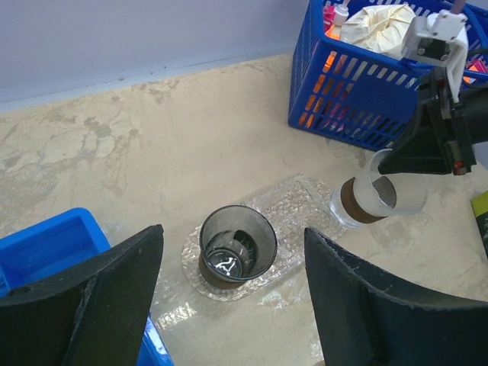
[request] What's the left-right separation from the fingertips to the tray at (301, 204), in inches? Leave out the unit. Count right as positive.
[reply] 4
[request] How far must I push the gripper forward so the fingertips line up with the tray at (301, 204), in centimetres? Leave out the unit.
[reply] 22
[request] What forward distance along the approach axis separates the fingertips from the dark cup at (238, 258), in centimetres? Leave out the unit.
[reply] 10
